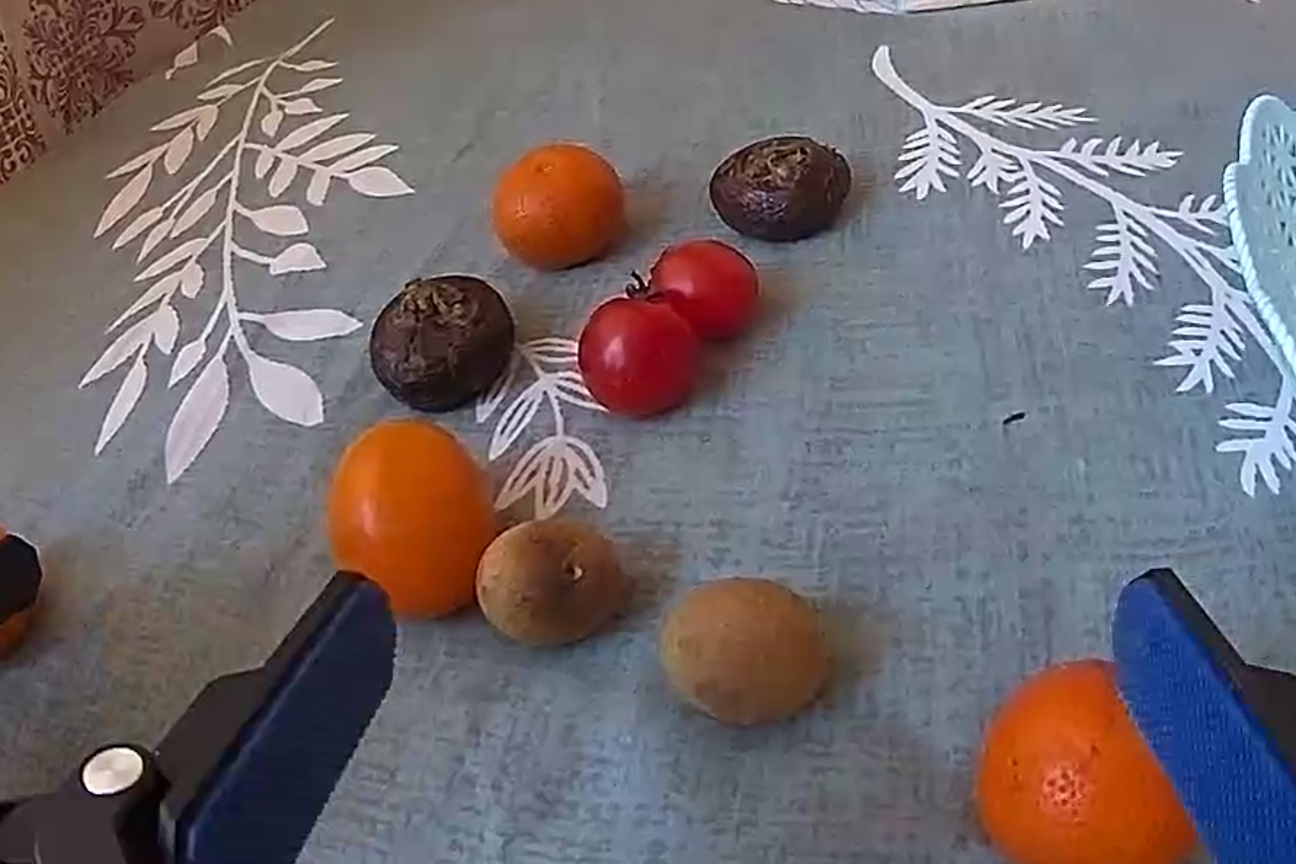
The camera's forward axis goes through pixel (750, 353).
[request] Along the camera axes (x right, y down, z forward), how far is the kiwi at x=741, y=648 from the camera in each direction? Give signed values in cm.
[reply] 0.0, 5.3, 14.4
